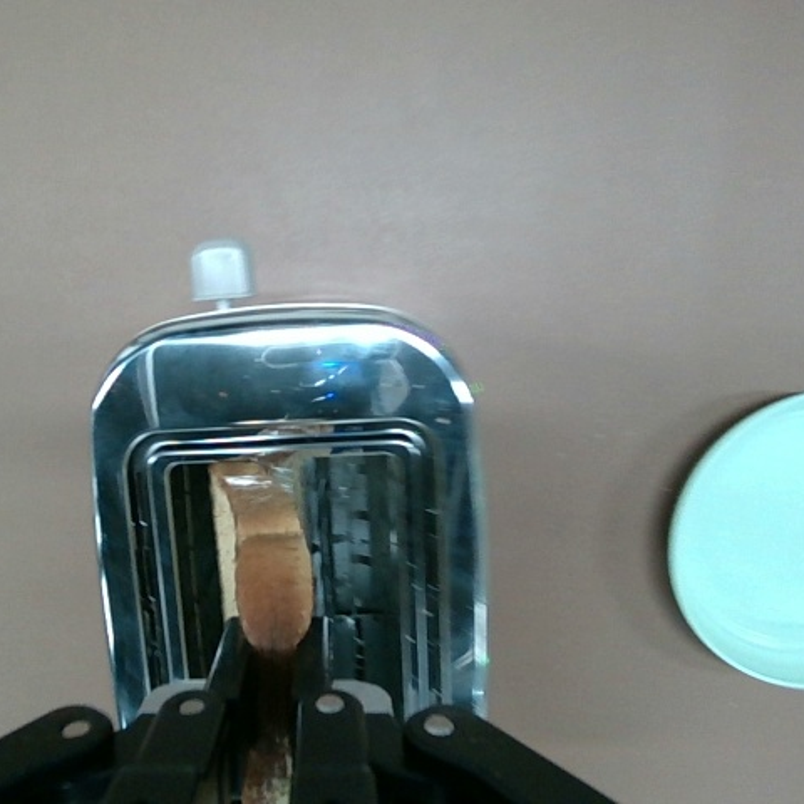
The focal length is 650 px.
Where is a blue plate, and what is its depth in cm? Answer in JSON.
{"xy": [759, 520], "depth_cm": 42.1}
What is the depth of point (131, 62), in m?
0.397
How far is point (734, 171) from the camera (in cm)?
39.5
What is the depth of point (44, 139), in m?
0.405
